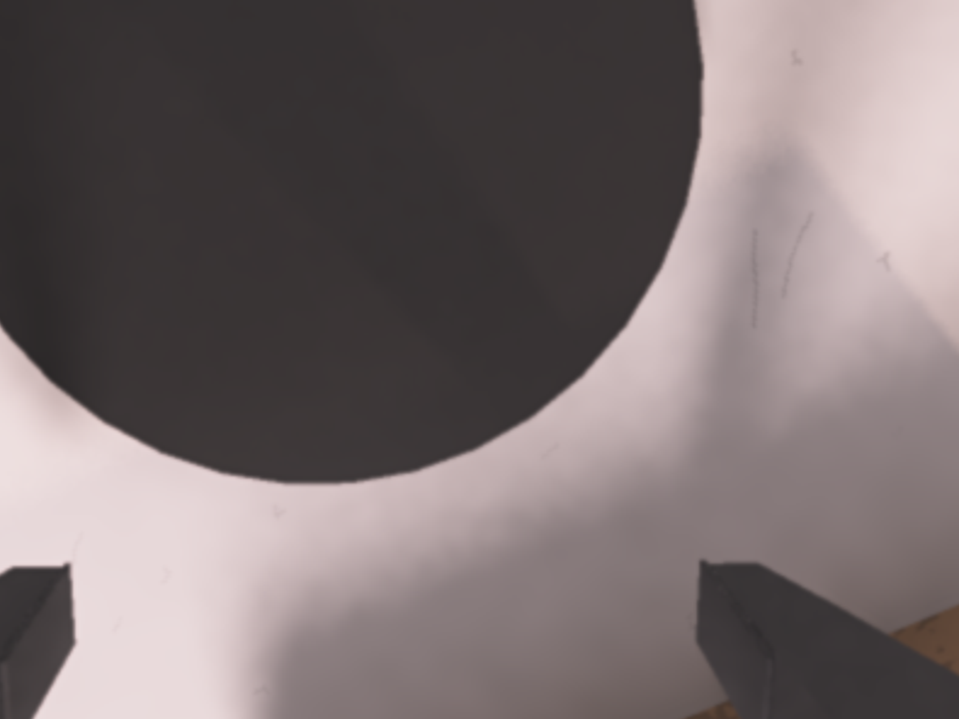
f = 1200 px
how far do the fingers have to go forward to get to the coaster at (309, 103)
0.011m
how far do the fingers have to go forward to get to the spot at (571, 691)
0.014m
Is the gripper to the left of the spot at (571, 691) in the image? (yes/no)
yes
